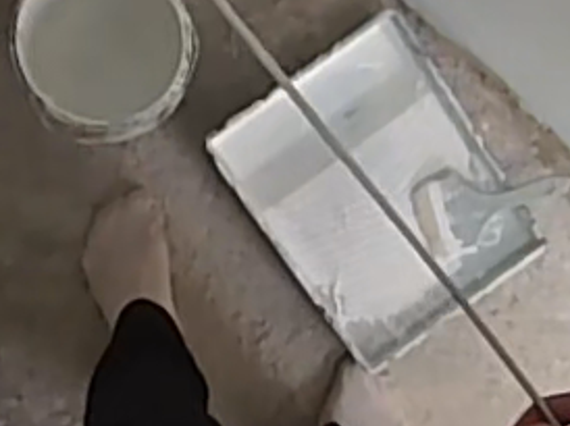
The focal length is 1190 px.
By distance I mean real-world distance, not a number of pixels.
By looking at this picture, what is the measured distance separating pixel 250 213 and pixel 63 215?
232 mm

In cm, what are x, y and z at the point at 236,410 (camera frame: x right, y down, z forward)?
(-6.3, 25.5, 153.3)

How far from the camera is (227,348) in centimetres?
152.0

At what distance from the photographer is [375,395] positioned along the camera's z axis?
1511 mm

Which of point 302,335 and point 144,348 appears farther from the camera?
point 302,335

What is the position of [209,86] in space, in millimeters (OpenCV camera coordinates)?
(-88, -148, 1412)

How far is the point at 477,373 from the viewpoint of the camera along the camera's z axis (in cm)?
149.6

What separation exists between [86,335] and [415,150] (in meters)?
0.472

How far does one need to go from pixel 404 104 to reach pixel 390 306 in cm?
25.5

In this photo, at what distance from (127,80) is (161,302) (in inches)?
10.95

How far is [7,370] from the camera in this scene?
1512mm

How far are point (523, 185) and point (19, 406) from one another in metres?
0.687

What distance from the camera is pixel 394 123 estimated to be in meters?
1.501

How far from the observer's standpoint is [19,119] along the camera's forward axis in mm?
1492

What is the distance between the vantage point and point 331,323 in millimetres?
1456

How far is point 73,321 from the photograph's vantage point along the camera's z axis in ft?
4.909

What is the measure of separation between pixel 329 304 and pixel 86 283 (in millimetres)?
300

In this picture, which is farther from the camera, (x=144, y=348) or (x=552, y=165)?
(x=552, y=165)

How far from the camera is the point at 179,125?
142.5cm

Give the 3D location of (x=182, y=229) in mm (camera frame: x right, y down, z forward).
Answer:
(-127, 21, 1495)

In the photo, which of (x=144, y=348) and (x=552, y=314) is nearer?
(x=144, y=348)
